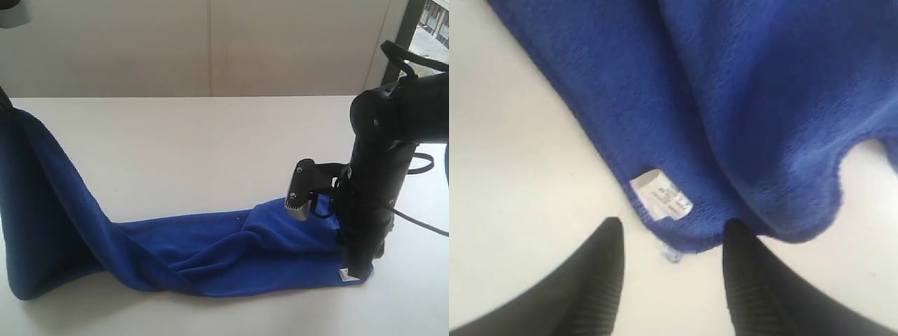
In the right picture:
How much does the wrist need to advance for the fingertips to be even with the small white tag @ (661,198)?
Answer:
roughly 1.8 in
